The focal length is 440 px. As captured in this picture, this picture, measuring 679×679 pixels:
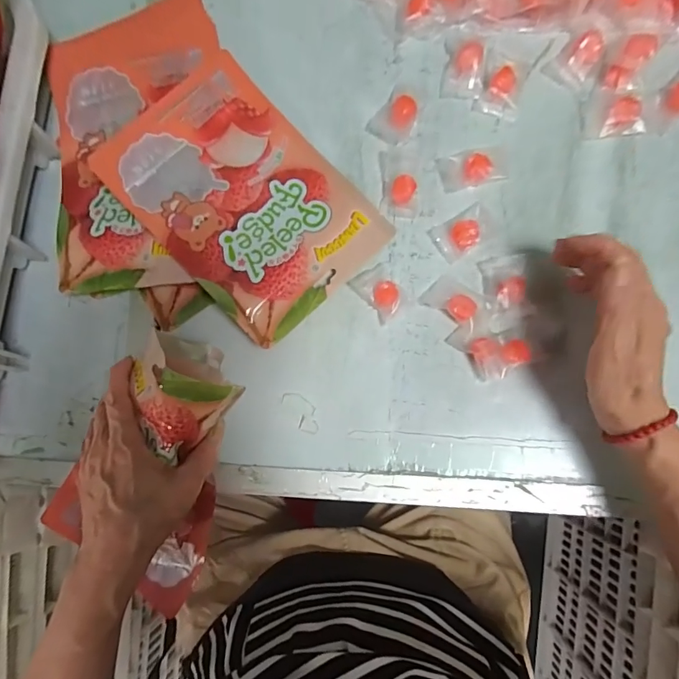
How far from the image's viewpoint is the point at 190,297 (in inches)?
15.82

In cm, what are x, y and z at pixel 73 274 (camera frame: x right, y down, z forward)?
(-23.7, -5.4, 38.6)

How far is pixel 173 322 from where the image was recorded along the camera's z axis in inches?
15.71

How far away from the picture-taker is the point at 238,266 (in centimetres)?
37.8

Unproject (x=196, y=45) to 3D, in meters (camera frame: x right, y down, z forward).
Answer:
(-0.129, -0.254, 0.421)

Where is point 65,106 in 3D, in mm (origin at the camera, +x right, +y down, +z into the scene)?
(-259, -212, 429)

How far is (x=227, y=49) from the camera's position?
0.42 m

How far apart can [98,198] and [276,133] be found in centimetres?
16.9

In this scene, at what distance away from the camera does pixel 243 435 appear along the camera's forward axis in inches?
14.83

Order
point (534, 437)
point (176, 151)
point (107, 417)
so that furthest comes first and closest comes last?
point (176, 151), point (534, 437), point (107, 417)

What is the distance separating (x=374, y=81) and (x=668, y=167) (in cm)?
25.4

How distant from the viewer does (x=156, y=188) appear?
38.7 centimetres

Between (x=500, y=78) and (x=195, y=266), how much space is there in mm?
296

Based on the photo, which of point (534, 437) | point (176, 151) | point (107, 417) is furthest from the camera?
point (176, 151)

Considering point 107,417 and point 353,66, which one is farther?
point 353,66

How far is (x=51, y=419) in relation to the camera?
397 millimetres

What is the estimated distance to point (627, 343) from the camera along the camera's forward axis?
283 mm

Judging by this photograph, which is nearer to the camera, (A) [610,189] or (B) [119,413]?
(B) [119,413]

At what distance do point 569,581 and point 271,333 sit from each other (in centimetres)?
91.1

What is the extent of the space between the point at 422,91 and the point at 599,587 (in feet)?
2.77

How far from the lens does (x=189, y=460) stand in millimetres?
303

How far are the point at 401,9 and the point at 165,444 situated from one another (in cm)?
42.2

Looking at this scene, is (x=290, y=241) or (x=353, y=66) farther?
(x=353, y=66)
